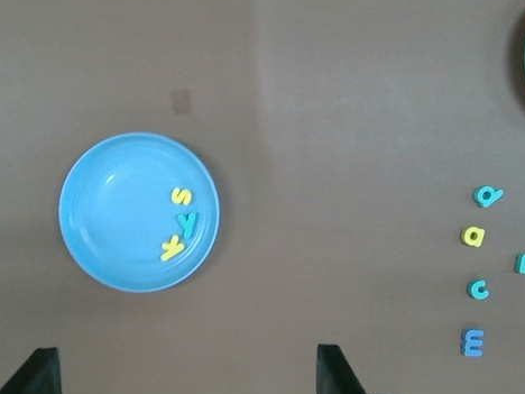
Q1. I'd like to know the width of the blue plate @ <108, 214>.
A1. The true width of the blue plate @ <108, 214> is 20 cm.

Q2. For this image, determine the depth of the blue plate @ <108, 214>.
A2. The distance between the lens and the blue plate @ <108, 214> is 56 cm.

